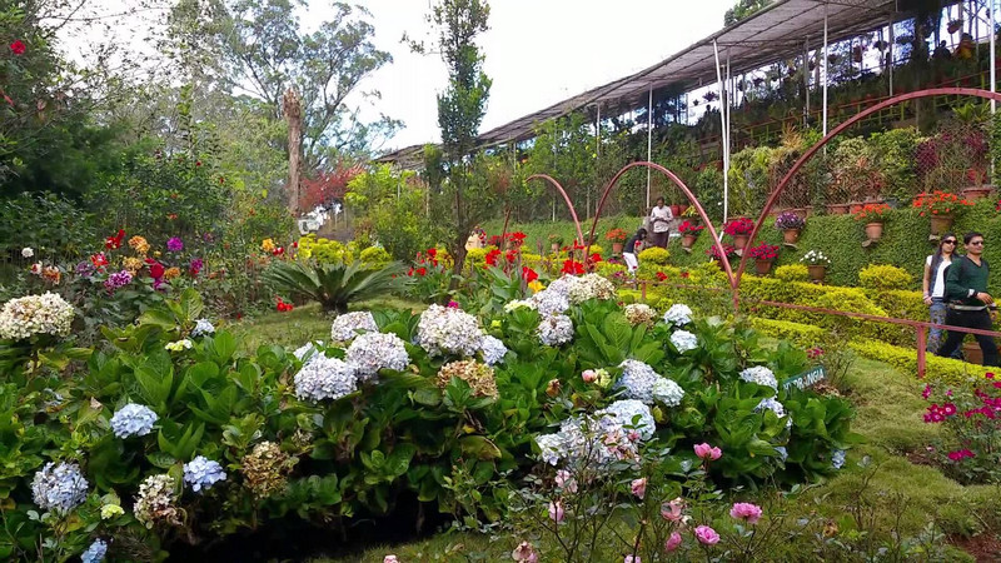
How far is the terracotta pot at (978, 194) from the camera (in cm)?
724.2
